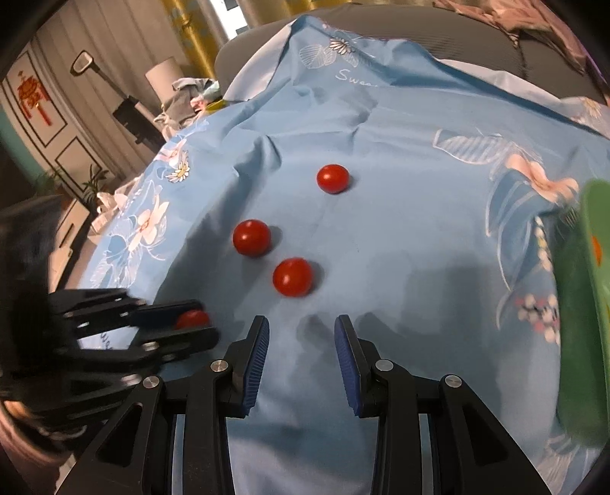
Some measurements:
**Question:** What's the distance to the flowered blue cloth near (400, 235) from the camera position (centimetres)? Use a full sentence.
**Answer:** The depth of the flowered blue cloth near (400, 235) is 17cm.

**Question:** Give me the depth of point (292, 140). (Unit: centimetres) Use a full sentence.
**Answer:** Point (292, 140) lies at roughly 25cm from the camera.

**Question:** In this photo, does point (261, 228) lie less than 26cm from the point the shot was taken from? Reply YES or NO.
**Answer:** YES.

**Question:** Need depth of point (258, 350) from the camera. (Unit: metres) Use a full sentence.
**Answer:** Seen from the camera, point (258, 350) lies at a depth of 0.09m.

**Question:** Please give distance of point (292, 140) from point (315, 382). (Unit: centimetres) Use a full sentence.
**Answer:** The actual distance between point (292, 140) and point (315, 382) is close to 24cm.

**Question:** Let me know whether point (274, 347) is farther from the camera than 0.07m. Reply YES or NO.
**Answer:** YES.

